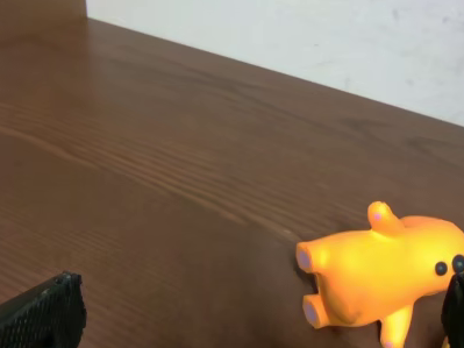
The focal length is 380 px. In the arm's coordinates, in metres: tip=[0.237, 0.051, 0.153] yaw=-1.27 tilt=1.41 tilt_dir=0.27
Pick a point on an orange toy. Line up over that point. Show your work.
Orange toy: pixel (384, 265)
Where the gripper would land: below the picture
Offset right in the picture ≈ 0.101 m
Offset up in the picture ≈ 0.102 m
Picture right, in the arm's axes = (cos(yaw), sin(yaw)) = (cos(-1.27), sin(-1.27)) = (0.296, -0.955)
Picture up, in the arm's axes = (-sin(yaw), cos(yaw)) = (0.955, 0.296)
Move = offset right × picture right + offset up × picture up = 0.101 × (0.296, -0.955) + 0.102 × (0.955, 0.296) = (0.127, -0.066) m
Goal = tip + move = (0.237, 0.051) + (0.127, -0.066) = (0.364, -0.015) m
Length of the move = √(0.127² + (-0.066)²) = 0.143 m
Already lined up (within 0.02 m)? 0.143 ≥ 0.02, so no
